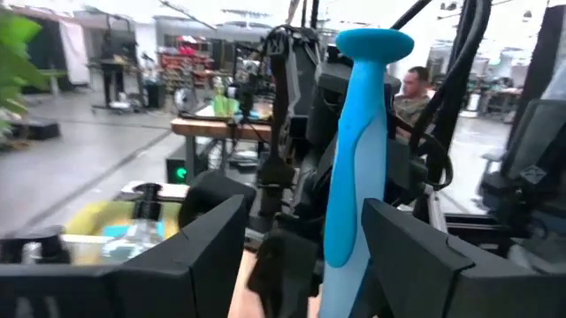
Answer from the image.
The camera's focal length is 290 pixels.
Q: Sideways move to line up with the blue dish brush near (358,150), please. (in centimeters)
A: right by 2.1
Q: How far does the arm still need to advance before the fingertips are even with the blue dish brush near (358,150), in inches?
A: 0.8
